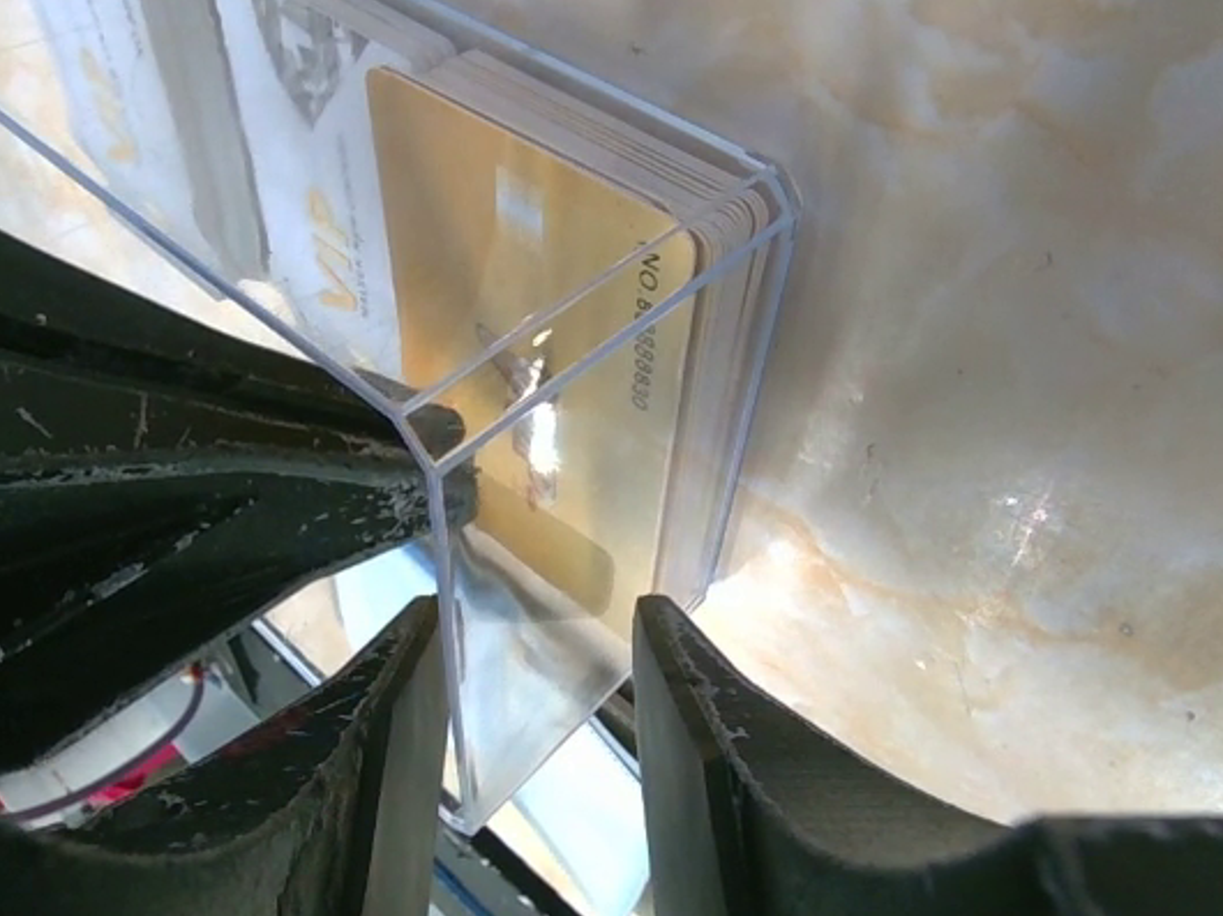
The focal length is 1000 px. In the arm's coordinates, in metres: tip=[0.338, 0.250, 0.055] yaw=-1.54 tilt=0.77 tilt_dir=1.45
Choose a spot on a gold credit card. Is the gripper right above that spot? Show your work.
Gold credit card: at (508, 224)
Where the gripper would land: (611, 556)
Error right in the picture ≈ -0.021 m
Error up in the picture ≈ 0.050 m
Picture right, in the arm's axes = (cos(yaw), sin(yaw)) = (cos(-1.54), sin(-1.54)) = (0.031, -1.000)
Picture up, in the arm's axes = (-sin(yaw), cos(yaw)) = (1.000, 0.031)
Move = error right · picture right + error up · picture up = -0.021 · (0.031, -1.000) + 0.050 · (1.000, 0.031) = (0.049, 0.023) m
New position = tip + move = (0.338, 0.250) + (0.049, 0.023) = (0.387, 0.273) m
Distance to move = √(0.049² + 0.023²) = 0.054 m
Lined up (within 0.02 m)? 0.054 ≥ 0.02, so no
